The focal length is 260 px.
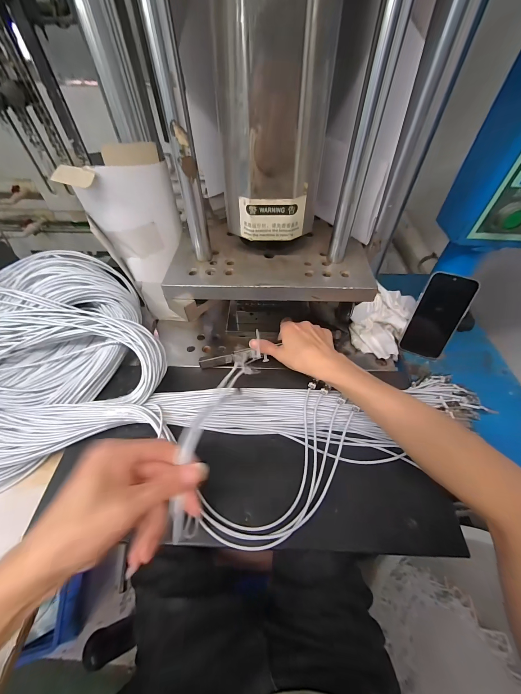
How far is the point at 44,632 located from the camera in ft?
2.387

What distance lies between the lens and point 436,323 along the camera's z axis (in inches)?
18.41

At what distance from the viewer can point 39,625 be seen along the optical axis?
72.8cm

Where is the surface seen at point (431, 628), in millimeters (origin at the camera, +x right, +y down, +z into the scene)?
(486, 797, 731)

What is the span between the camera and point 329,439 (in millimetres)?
366

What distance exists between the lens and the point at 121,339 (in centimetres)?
40.8

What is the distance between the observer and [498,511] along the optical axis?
248 mm

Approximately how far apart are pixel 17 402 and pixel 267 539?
17.16 inches

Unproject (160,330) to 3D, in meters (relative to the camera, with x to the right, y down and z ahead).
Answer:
(-0.205, -0.034, 0.529)

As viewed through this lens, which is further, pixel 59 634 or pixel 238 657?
pixel 59 634

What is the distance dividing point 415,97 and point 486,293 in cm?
87.8

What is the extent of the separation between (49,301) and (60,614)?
88.5 centimetres

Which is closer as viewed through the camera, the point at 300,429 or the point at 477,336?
the point at 300,429

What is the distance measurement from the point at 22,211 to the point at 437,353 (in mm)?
2405

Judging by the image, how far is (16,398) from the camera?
16.57 inches

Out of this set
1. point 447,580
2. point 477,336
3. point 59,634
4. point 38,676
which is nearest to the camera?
point 477,336

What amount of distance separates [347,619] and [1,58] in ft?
2.804

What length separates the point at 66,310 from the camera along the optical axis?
432 millimetres

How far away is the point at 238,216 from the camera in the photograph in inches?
13.09

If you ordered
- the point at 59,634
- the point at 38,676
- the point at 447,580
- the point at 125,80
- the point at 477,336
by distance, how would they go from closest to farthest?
the point at 125,80
the point at 477,336
the point at 38,676
the point at 59,634
the point at 447,580

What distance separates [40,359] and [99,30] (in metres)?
0.469

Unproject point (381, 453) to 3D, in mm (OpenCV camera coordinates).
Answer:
(176, 154, 373)
